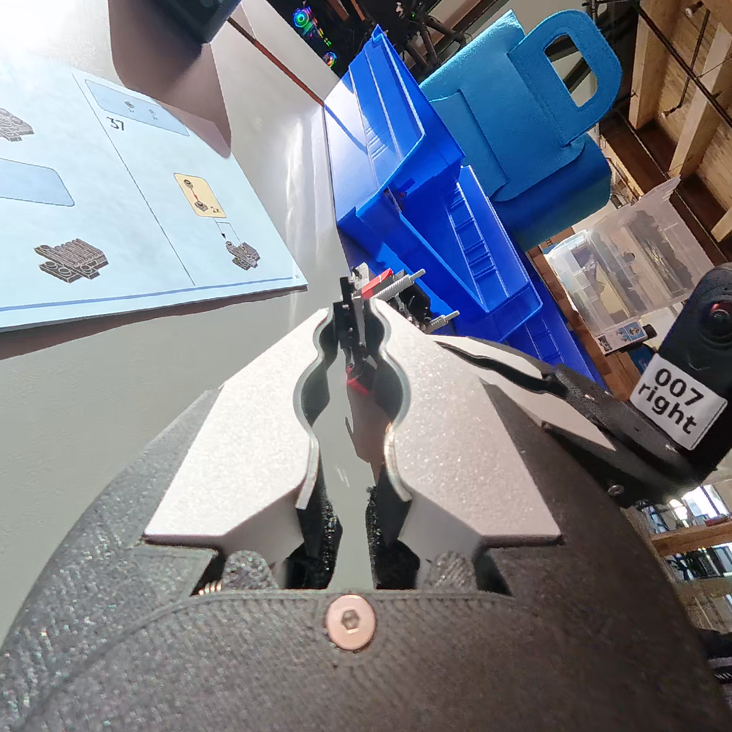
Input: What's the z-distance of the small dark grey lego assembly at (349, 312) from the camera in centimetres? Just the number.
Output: 13.7
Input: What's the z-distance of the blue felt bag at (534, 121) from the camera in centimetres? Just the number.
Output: 61.1
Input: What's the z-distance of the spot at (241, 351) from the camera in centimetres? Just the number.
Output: 18.9
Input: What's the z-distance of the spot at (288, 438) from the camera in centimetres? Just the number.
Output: 8.1
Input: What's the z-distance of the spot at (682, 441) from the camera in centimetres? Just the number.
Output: 19.8
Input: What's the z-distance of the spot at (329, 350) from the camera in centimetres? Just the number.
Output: 12.5
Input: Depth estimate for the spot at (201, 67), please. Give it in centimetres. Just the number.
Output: 28.2
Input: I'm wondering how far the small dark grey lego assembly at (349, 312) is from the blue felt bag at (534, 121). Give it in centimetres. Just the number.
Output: 64.8
